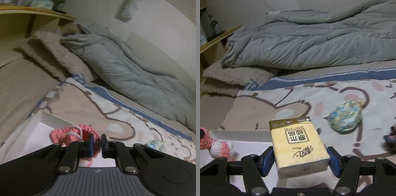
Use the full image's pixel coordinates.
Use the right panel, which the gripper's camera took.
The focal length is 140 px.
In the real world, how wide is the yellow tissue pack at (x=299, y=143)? About 4.3 cm
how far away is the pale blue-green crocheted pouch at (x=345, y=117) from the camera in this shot About 33.6 cm
